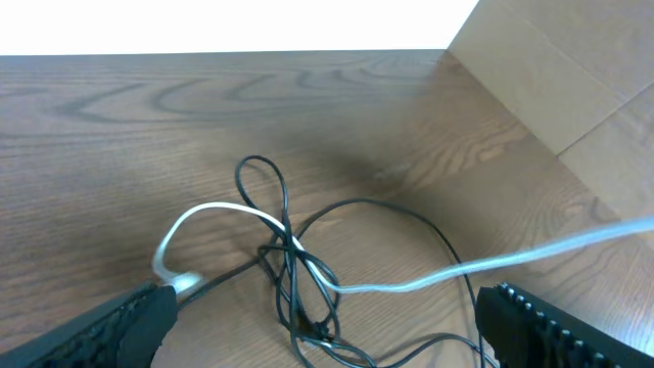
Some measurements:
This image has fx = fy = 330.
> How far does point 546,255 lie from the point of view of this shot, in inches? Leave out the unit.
22
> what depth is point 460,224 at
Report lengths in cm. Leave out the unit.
52
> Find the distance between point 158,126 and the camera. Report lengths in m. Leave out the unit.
0.41
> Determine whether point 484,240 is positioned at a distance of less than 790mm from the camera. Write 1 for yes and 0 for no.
1
